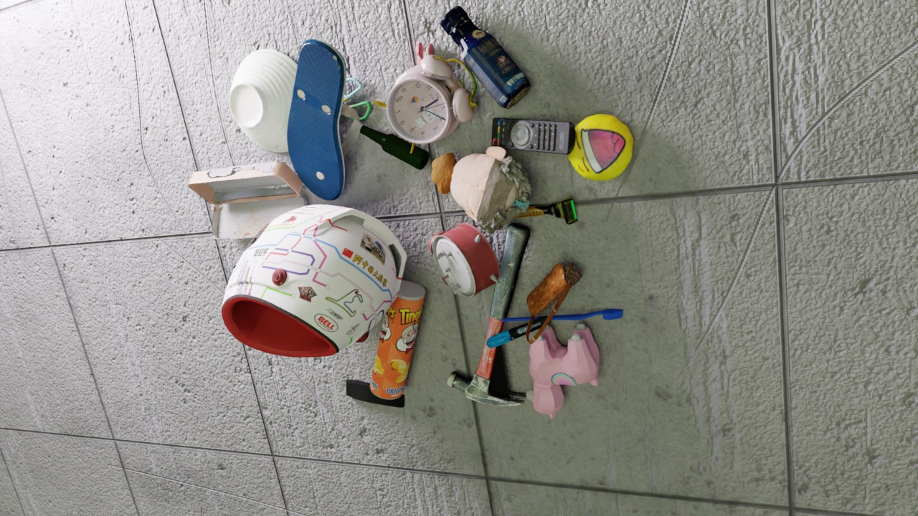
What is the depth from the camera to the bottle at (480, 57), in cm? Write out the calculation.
Opposite edges: (447, 12), (519, 100)
Physical size across the view ≈ 16.6 cm
Size in the image = √((519 − 447)² + (100 − 12)²) = 114 px
Focal length ≈ 660 px
Depth = focal length × physical size ÷ size in the image = 660 × 16.6 ÷ 114 = 96.1 cm
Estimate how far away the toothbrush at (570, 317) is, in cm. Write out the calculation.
Opposite edges: (503, 318), (623, 316)
Physical size across the view ≈ 18.8 cm
Size in the image = √((623 − 503)² + (318 − 316)²) = 120 px
Depth = focal length × physical size ÷ size in the image = 660 × 18.8 ÷ 120 = 103.4 cm
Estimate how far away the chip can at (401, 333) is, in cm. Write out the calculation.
Opposite edges: (410, 281), (385, 399)
Physical size across the view ≈ 21.4 cm
Size in the image = √((410 − 385)² + (399 − 281)²) = 121 px
Depth = focal length × physical size ÷ size in the image = 660 × 21.4 ÷ 121 = 116.7 cm
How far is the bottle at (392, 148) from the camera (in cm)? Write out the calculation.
Opposite edges: (360, 129), (427, 163)
Physical size across the view ≈ 12.2 cm
Size in the image = √((427 − 360)² + (163 − 129)²) = 75 px
Depth = focal length × physical size ÷ size in the image = 660 × 12.2 ÷ 75 = 107.4 cm
